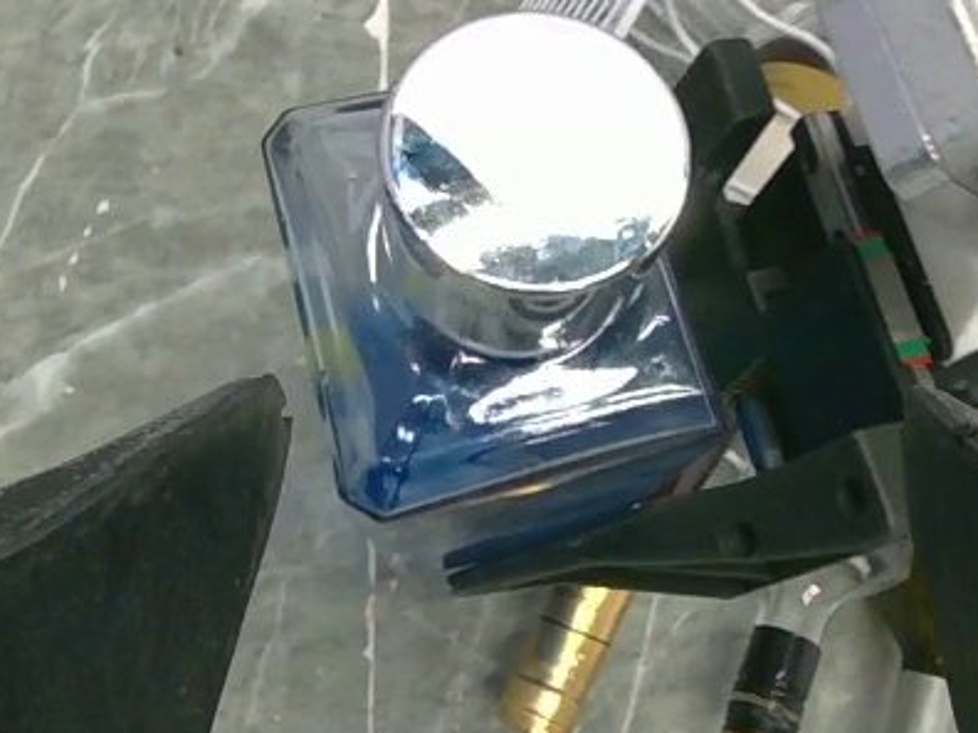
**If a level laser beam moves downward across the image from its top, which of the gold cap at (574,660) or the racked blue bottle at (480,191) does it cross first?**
The racked blue bottle

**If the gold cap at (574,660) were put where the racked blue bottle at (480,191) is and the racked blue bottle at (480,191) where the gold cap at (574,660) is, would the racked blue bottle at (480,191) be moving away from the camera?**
Yes

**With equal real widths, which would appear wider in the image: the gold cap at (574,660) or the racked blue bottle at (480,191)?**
The racked blue bottle

